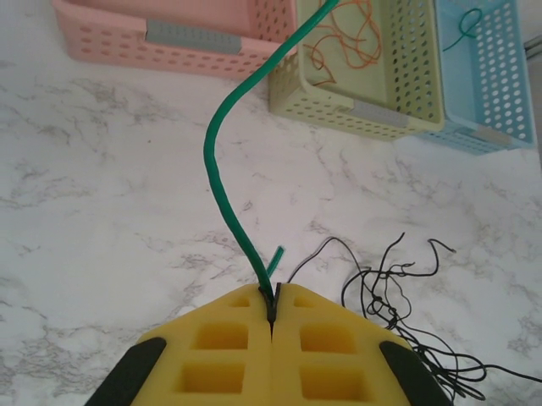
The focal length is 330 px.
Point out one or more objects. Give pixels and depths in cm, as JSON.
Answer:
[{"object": "yellow-green basket", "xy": [373, 111], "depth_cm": 34.8}]

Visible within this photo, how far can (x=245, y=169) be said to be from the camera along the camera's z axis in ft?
1.191

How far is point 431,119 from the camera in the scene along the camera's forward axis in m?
0.413

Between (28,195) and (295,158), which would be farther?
(295,158)

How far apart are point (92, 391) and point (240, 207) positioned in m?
0.206

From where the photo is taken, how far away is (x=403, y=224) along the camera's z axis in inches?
18.08

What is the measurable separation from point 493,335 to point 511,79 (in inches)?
16.26

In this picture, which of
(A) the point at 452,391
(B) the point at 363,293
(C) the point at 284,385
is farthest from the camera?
(A) the point at 452,391

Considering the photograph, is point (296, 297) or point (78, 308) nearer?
point (296, 297)

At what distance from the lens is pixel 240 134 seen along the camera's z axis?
36.8 cm

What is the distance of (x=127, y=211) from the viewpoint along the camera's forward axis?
0.991 ft

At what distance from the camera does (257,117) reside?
1.249 feet

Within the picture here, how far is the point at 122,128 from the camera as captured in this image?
31.2cm

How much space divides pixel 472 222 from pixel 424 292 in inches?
6.48

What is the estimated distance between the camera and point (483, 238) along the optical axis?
1.765 feet

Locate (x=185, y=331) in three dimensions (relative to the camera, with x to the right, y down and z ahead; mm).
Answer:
(-17, 26, 67)

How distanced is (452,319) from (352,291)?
188mm

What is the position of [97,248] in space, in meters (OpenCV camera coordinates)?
(-0.150, 0.040, 0.286)
